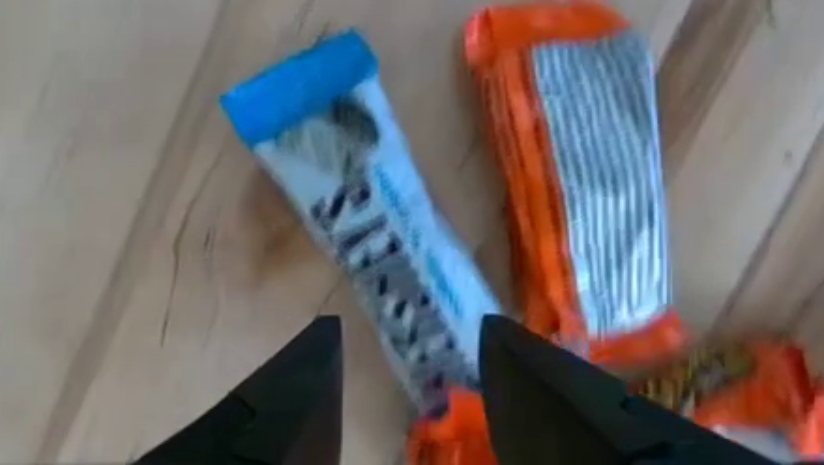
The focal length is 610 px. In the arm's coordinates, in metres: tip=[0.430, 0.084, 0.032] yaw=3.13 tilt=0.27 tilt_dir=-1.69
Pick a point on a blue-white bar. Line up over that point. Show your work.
Blue-white bar: at (360, 216)
Going straight down, the gripper lands at: (407, 310)
Offset right in the image ≈ -0.011 m
Offset up in the image ≈ 0.021 m
Image right, in the arm's axes = (cos(yaw), sin(yaw)) = (cos(3.13), sin(3.13)) = (-1.000, 0.012)
Image up, in the arm's axes = (-sin(yaw), cos(yaw)) = (-0.012, -1.000)
Move = offset right × image right + offset up × image up = -0.011 × (-1.000, 0.012) + 0.021 × (-0.012, -1.000) = (0.011, -0.021) m
Target = tip + move = (0.430, 0.084) + (0.011, -0.021) = (0.441, 0.063) m
Length of the move = √(0.011² + (-0.021)²) = 0.024 m
Lined up to begin with (within 0.02 m)? 0.024 ≥ 0.02, so no
